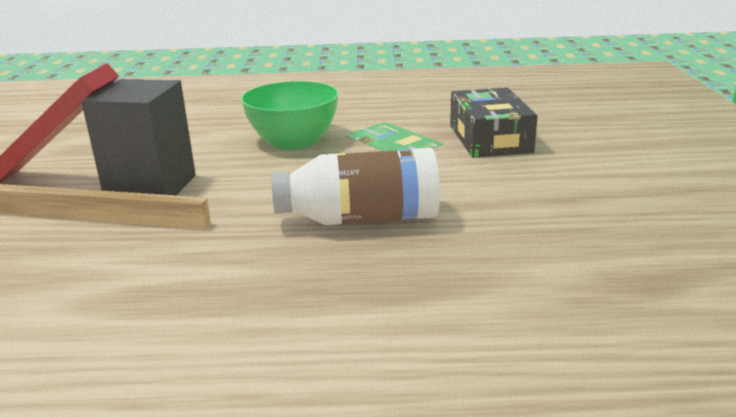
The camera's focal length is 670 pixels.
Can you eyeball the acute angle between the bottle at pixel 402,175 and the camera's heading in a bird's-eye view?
Roughly 85°.

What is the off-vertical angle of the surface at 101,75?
Roughly 37°.

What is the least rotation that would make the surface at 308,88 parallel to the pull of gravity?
Roughly 7°.

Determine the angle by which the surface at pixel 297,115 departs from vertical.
Roughly 7°.

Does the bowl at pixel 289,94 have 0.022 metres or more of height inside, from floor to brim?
Yes.

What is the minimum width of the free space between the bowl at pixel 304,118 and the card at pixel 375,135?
Roughly 0.021 metres.

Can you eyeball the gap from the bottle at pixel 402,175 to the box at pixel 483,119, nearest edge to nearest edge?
Roughly 0.093 metres.

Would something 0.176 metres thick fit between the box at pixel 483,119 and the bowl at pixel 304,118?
No.

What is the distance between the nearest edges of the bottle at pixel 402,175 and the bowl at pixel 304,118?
Roughly 0.105 metres.

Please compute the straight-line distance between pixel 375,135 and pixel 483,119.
Roughly 0.119 metres.

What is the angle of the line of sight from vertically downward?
Roughly 63°.

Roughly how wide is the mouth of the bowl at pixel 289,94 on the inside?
Roughly 0.090 metres.

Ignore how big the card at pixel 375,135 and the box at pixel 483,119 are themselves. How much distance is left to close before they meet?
Roughly 0.018 metres.

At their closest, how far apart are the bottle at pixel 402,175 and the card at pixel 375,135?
Roughly 0.087 metres.

